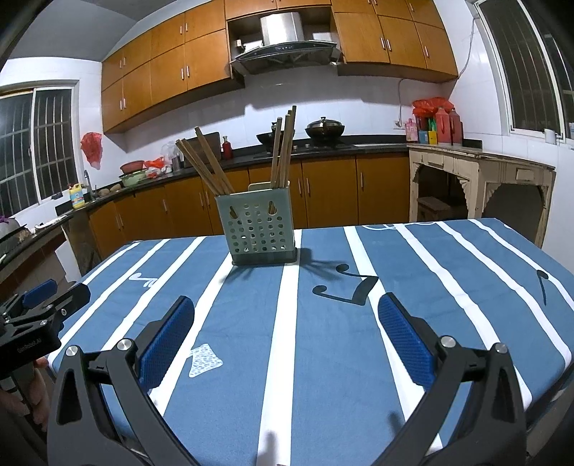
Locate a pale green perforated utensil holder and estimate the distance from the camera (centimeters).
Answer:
[258,225], 39.2 centimeters

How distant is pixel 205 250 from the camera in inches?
20.11

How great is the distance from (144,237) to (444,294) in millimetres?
2204

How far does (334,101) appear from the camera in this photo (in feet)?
5.72

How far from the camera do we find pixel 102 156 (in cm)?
171.3

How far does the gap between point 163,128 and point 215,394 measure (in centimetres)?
255.8

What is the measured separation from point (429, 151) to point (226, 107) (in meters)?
1.79

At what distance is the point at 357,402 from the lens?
0.505ft

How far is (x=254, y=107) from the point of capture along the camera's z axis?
1.83 meters

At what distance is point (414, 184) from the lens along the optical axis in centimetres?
133.3

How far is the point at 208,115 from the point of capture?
6.200ft

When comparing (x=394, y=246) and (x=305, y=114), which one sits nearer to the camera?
(x=394, y=246)

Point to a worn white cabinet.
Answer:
(481, 179)

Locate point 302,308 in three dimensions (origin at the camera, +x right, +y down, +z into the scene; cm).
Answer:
(2.2, 10.5, 29.5)

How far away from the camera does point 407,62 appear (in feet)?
3.95

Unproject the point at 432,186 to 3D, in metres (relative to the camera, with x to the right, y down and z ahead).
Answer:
(1.069, -0.340, 1.348)

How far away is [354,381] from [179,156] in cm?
238.1

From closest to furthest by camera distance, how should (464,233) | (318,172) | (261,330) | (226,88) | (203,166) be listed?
(261,330) < (203,166) < (464,233) < (318,172) < (226,88)
